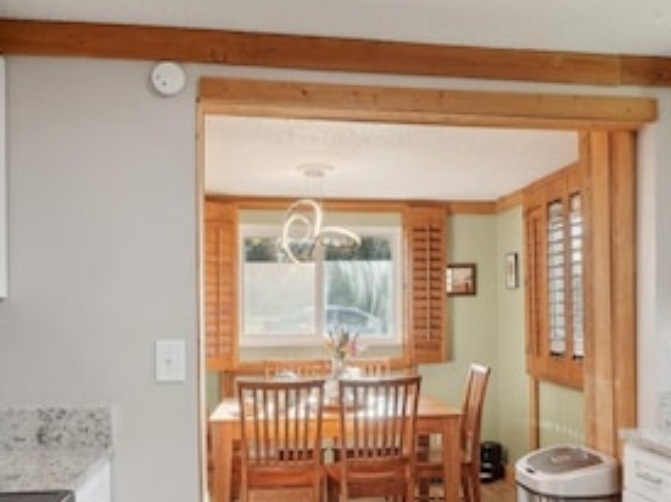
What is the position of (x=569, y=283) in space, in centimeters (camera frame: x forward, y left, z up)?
(414, -140, -21)

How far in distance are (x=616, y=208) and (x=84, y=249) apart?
198 centimetres

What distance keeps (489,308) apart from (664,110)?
3.38 m

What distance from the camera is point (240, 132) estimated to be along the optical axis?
152 inches

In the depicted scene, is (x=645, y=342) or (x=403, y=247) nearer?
(x=645, y=342)

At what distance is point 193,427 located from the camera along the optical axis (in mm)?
2255

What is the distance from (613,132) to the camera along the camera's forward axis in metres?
2.79

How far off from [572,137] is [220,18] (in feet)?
7.63

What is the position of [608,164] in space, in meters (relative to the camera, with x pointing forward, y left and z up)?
(2.82, -1.10, 0.33)

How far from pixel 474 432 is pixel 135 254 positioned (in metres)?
2.49

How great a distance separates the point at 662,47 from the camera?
8.39ft

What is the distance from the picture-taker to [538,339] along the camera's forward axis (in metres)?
4.94

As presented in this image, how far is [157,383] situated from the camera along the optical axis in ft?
7.44

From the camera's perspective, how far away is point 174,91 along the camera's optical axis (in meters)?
2.36

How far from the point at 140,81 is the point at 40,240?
0.60 meters

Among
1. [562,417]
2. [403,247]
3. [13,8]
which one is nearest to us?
[13,8]

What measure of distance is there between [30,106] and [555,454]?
7.66 ft

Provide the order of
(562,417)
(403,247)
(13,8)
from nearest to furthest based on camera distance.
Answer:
1. (13,8)
2. (562,417)
3. (403,247)

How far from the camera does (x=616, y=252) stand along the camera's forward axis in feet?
9.00

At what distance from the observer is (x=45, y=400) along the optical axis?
87.6 inches

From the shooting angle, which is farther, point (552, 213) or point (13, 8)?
point (552, 213)

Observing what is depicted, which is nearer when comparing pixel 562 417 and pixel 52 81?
pixel 52 81

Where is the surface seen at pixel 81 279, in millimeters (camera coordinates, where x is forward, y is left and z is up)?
(2286, 813, -103)
